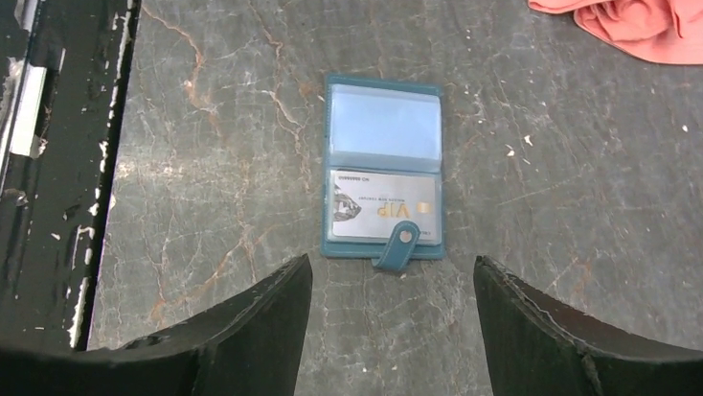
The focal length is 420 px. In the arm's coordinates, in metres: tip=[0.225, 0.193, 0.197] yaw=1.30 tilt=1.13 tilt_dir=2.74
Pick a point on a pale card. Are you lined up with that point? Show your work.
Pale card: at (382, 208)
Where the gripper would land if lowered vertically: (330, 290)
Error right in the image ≈ 0.039 m
Error up in the image ≈ 0.066 m
Image right, in the arm's axes = (cos(yaw), sin(yaw)) = (cos(1.30), sin(1.30)) = (0.267, 0.964)
Image up, in the arm's axes = (-sin(yaw), cos(yaw)) = (-0.964, 0.267)
Move = error right · image right + error up · image up = 0.039 · (0.267, 0.964) + 0.066 · (-0.964, 0.267) = (-0.053, 0.055) m
Target = tip + move = (0.225, 0.193) + (-0.053, 0.055) = (0.172, 0.248) m
Distance to move = √((-0.053)² + 0.055²) = 0.076 m
Lined up (within 0.02 m)? 0.076 ≥ 0.02, so no
